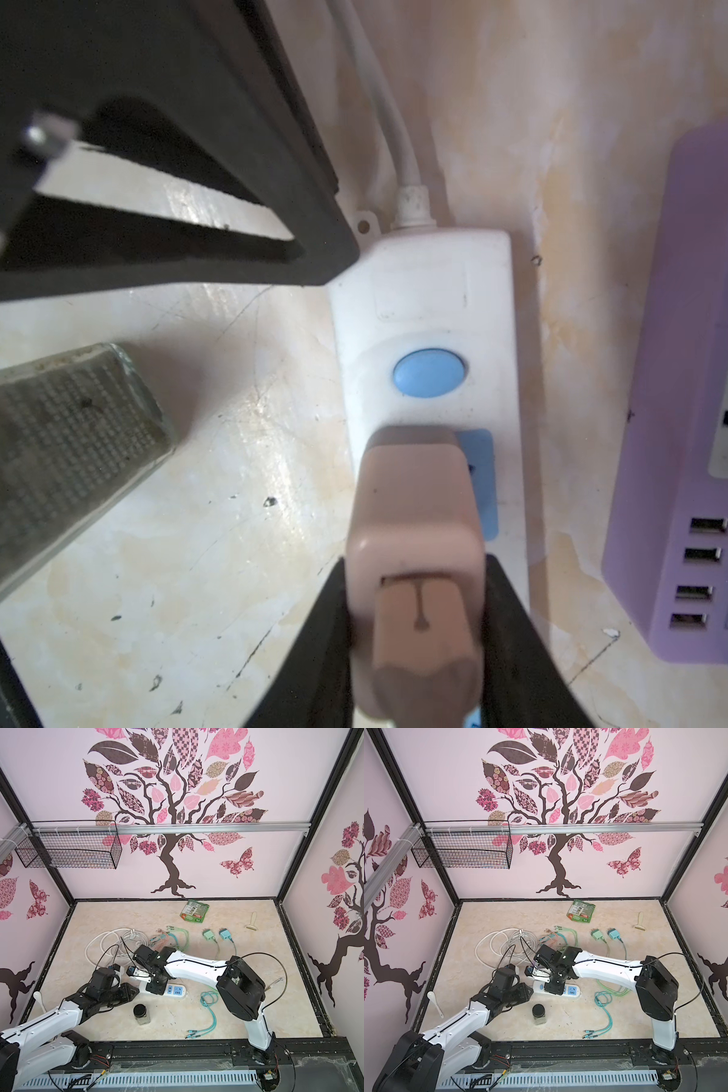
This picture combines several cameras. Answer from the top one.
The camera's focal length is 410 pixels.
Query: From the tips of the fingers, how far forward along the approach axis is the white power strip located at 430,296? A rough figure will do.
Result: 4 centimetres
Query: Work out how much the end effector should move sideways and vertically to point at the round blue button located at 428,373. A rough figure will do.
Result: right by 0 centimetres, then up by 3 centimetres
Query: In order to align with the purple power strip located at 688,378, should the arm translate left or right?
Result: right
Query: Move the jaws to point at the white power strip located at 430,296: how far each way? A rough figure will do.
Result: right by 1 centimetre, then up by 5 centimetres
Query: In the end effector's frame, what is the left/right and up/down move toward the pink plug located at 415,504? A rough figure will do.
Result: right by 0 centimetres, then up by 3 centimetres
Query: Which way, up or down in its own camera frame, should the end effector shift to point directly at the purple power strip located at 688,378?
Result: up
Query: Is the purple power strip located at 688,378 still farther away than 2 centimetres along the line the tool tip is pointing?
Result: yes
